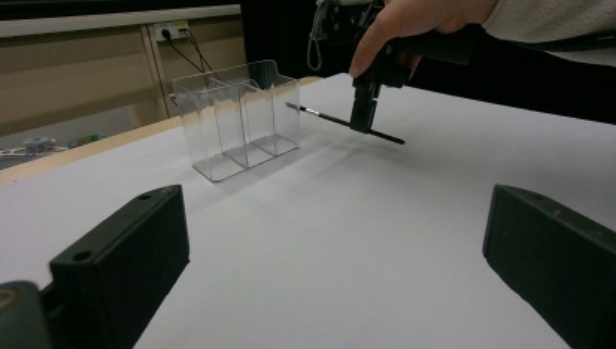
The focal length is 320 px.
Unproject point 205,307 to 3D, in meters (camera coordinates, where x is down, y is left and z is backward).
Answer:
(0.092, 0.071, -0.223)

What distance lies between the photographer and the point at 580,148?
1.411 feet

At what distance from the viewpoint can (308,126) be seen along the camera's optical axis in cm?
49.9

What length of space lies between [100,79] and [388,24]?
148.5 centimetres

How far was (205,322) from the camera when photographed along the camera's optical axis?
21.3 centimetres

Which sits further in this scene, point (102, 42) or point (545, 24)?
point (102, 42)

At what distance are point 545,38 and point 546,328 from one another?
25.4cm

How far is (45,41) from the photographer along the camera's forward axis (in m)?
1.211

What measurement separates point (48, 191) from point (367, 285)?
345 millimetres

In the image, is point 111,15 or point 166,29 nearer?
point 111,15

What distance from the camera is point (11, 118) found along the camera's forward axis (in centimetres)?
123.5

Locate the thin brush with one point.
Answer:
[345, 123]

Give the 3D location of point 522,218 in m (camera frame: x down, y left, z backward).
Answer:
(0.011, -0.055, -0.083)

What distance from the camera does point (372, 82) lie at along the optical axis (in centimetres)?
35.9

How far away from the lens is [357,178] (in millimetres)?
371

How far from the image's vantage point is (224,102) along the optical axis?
1.029ft

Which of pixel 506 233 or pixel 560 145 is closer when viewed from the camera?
pixel 506 233

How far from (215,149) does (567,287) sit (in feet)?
0.997
